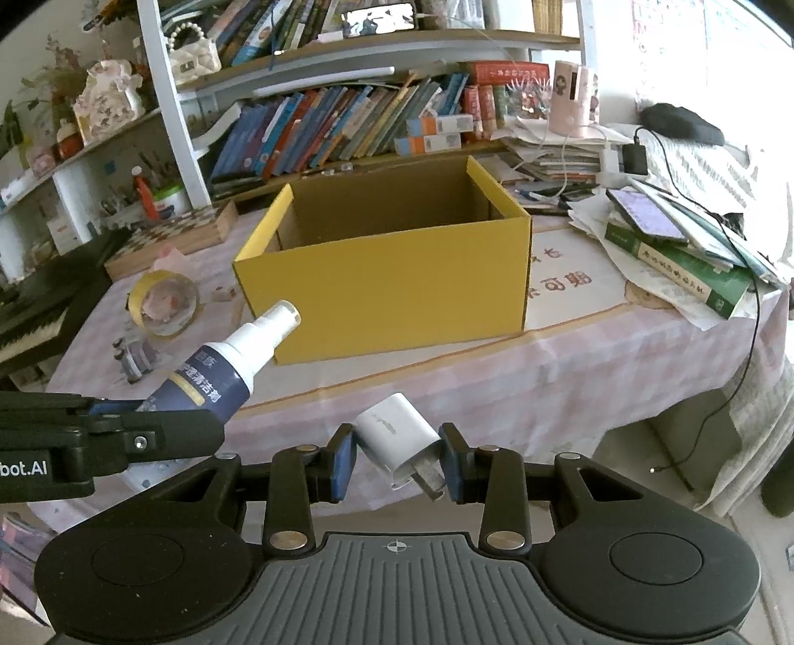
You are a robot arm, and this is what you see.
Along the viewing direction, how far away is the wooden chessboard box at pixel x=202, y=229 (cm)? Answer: 59.2
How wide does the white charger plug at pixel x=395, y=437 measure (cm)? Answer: 2.4
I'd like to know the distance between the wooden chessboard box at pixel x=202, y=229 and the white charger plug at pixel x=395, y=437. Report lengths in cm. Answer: 63.3
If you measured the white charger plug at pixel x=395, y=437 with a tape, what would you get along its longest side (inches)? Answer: 1.7
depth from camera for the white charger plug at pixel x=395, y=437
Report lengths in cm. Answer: 13.2
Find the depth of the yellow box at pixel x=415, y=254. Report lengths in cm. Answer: 27.7
